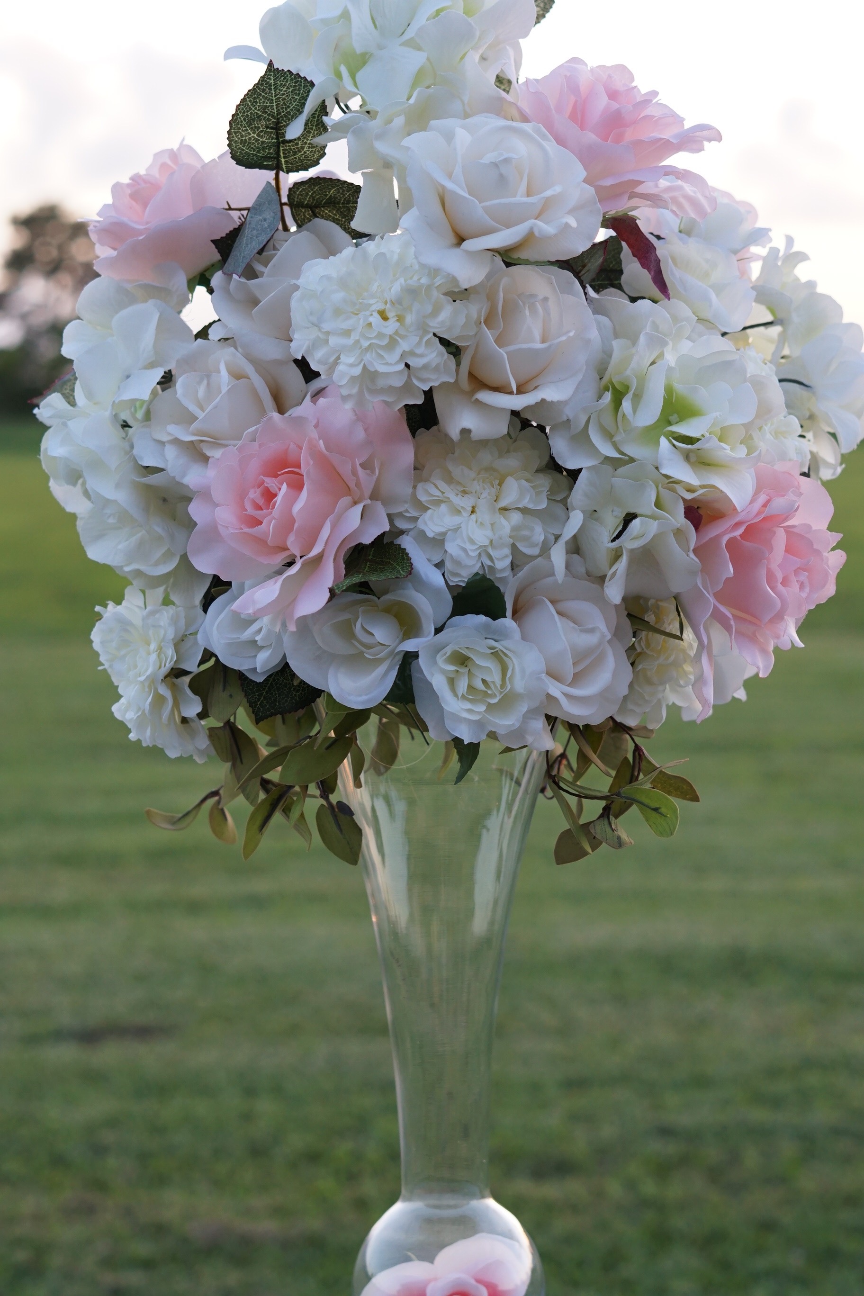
- the silk flower bloom at <301, 500> actual length: 104 mm
- width of the cream rose at <495, 196>: 82 mm
- the pink rose at <764, 569> tip-to-tip length: 120 mm
